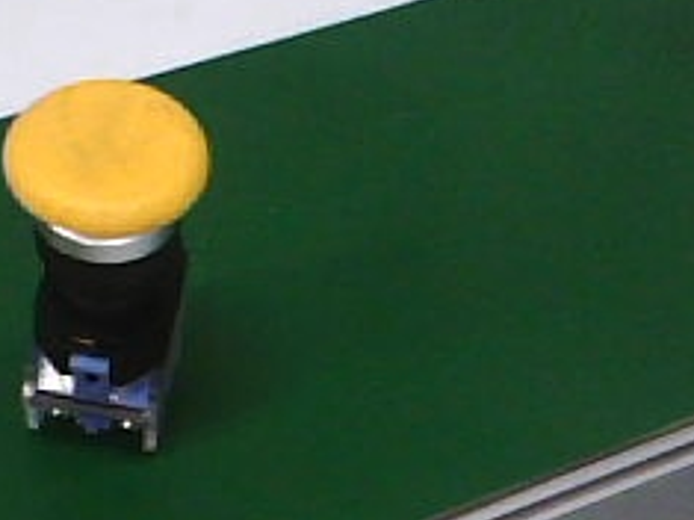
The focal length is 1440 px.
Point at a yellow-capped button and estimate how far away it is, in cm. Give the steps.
Location: (104, 161)
Endpoints: (4, 159), (208, 159)
Span in pixels = 208 - 4 = 204 px
Actual span ~ 3.6 cm
Distance from the camera = focal length * actual span / span in pixels = 1440 * 3.6 / 204 = 25.4 cm
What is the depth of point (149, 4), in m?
0.50
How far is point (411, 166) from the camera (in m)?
0.37
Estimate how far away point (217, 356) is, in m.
0.33
